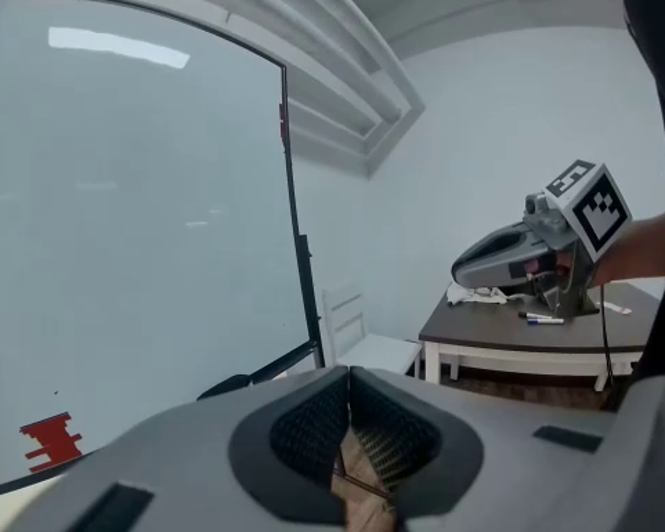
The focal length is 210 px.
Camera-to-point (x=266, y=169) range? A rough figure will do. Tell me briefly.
Around 0.50 metres.
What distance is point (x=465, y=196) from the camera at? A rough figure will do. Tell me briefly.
Close to 1.19 metres.
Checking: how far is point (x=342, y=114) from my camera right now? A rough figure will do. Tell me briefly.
The camera is 1.30 metres from point (x=342, y=114).
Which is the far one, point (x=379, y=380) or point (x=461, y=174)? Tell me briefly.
Point (x=461, y=174) is deeper.
